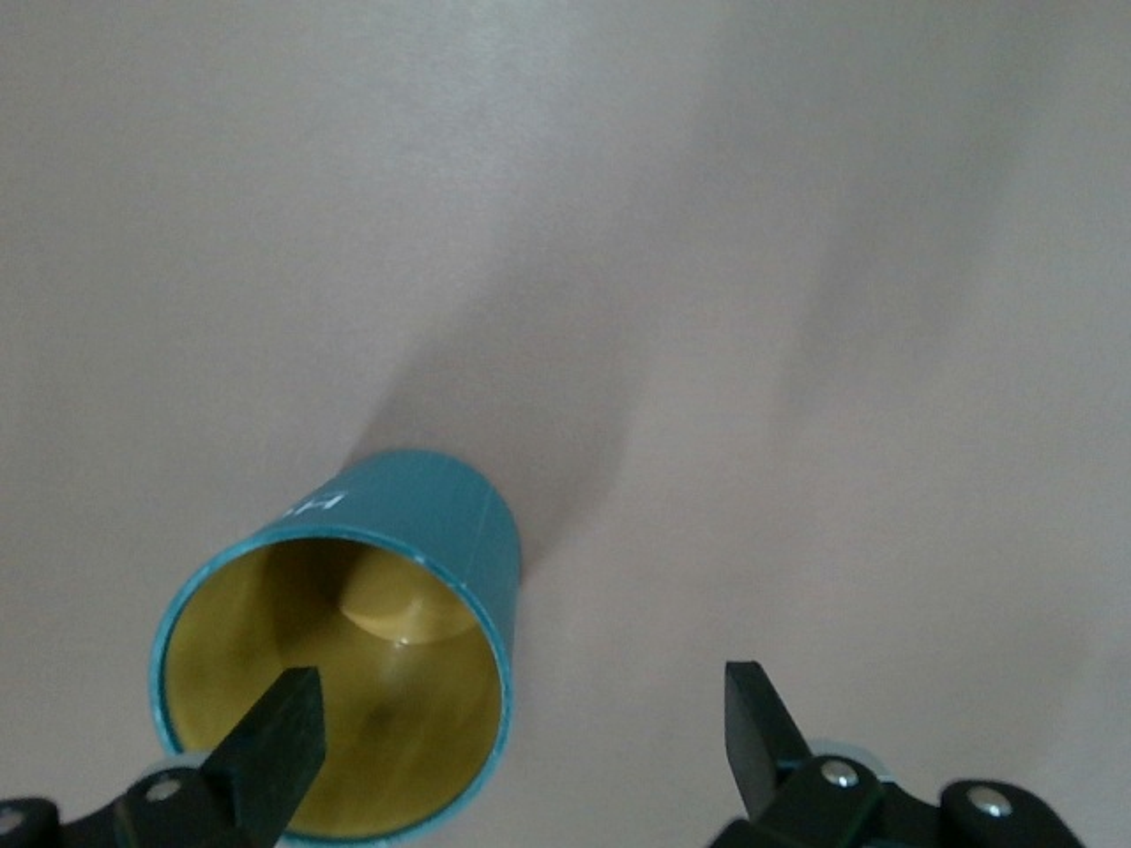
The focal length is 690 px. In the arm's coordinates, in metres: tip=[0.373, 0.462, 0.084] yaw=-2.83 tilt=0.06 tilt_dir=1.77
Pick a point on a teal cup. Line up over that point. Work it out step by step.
Teal cup: at (382, 582)
Going straight down, the gripper lands at: (524, 675)
Gap right in the image ≈ -0.057 m
Gap up in the image ≈ -0.009 m, after correcting for the viewing angle (in raw pixels, the point is above the landing spot)
Image right, in the arm's axes = (cos(yaw), sin(yaw)) = (cos(-2.83), sin(-2.83)) = (-0.952, -0.307)
Image up, in the arm's axes = (-sin(yaw), cos(yaw)) = (0.307, -0.952)
Move = gap right * image right + gap up * image up = -0.057 * (-0.952, -0.307) + (-0.009) * (0.307, -0.952) = (0.052, 0.026) m
Target = tip + move = (0.373, 0.462) + (0.052, 0.026) = (0.425, 0.488) m
Distance to move = sqrt(0.052^2 + 0.026^2) = 0.058 m
Lined up to begin with (within 0.02 m)? 0.058 >= 0.02, so no
